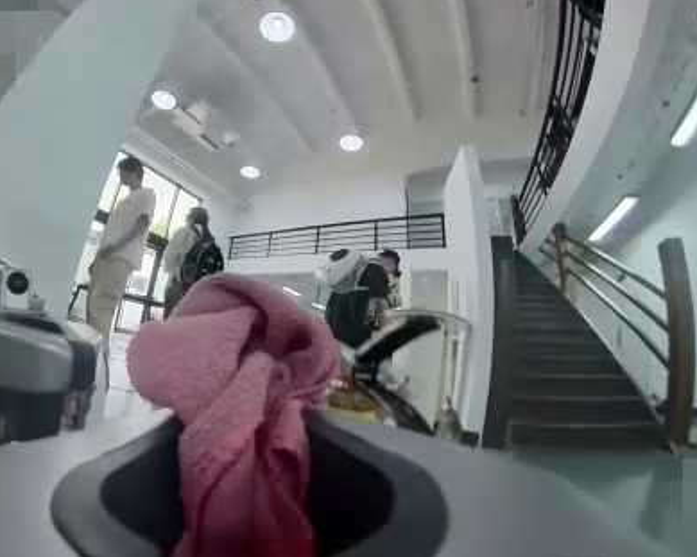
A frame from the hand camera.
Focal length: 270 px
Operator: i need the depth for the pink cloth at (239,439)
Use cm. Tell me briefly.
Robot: 7.2 centimeters, roughly.
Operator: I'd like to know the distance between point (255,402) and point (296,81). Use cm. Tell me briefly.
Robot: roughly 561.2 centimeters
